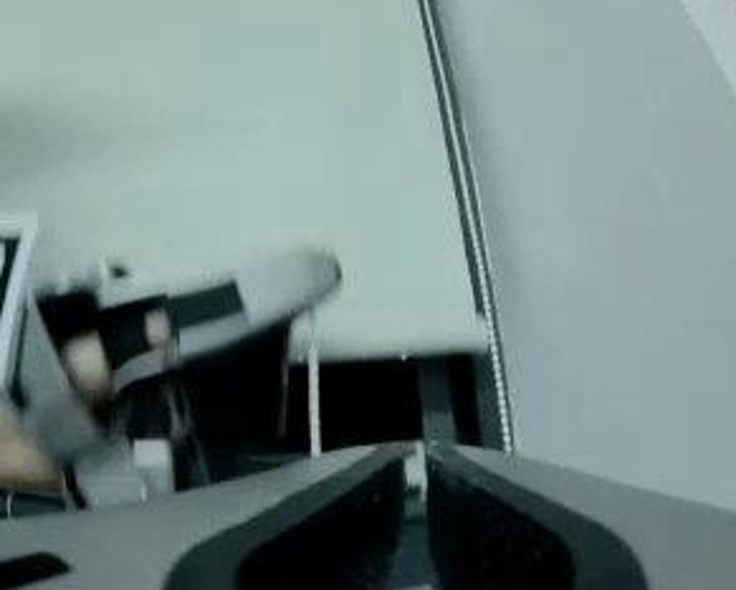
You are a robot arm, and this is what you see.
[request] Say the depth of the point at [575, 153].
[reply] 20.3 cm
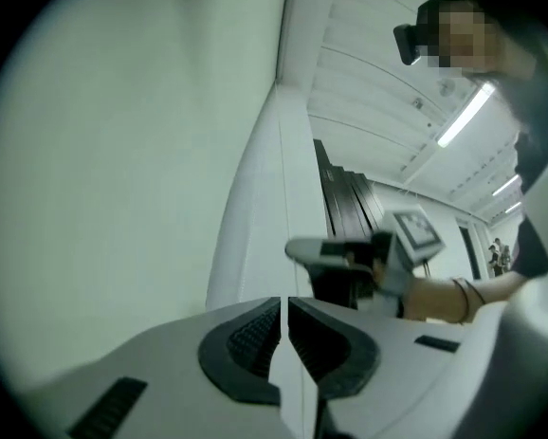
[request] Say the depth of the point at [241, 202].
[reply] 34.8 cm
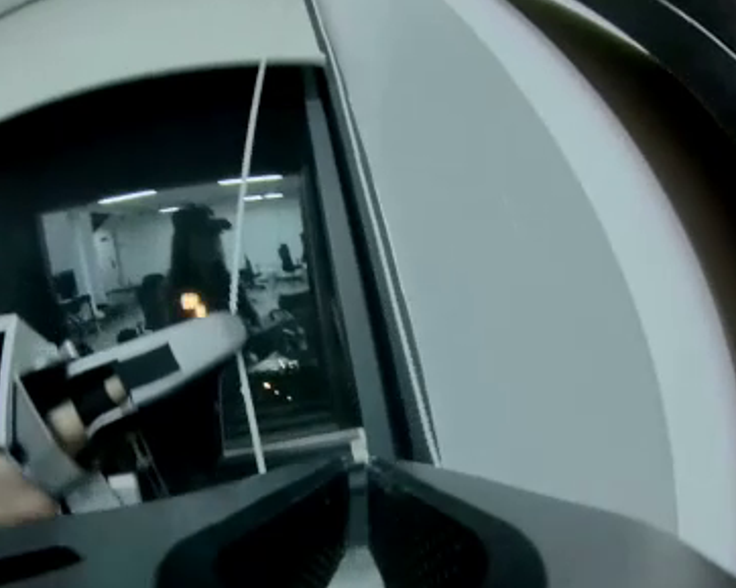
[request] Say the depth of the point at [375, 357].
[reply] 35.9 cm
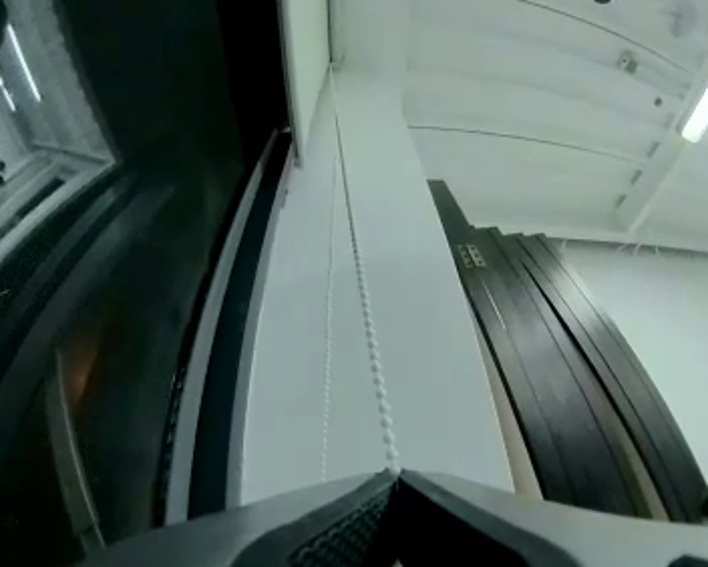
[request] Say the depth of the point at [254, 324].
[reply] 33.5 cm
